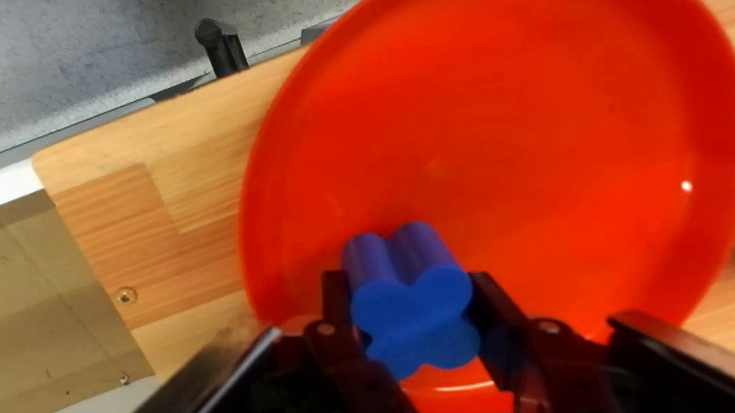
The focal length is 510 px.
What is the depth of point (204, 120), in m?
0.18
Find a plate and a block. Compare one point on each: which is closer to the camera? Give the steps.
Plate: at (499, 154), depth ≈ 18.5 cm
Block: at (411, 307), depth ≈ 15.2 cm
Compare the depths: 15.2 < 18.5
Closer to the camera: block
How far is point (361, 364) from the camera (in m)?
0.10
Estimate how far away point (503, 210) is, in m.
0.19
